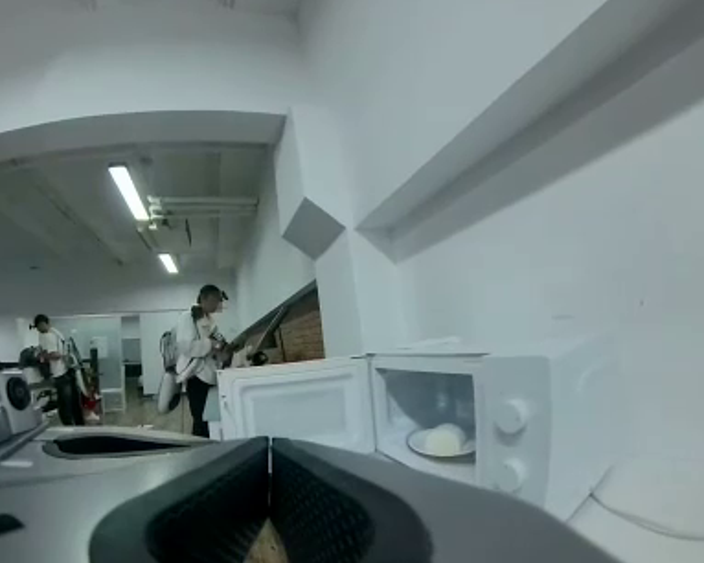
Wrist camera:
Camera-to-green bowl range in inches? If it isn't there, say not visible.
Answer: not visible
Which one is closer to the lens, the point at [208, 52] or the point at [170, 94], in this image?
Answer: the point at [170, 94]
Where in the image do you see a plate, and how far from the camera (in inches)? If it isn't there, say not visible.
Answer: [418, 442], 21.4 inches
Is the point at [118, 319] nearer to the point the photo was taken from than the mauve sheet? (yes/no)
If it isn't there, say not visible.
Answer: not visible
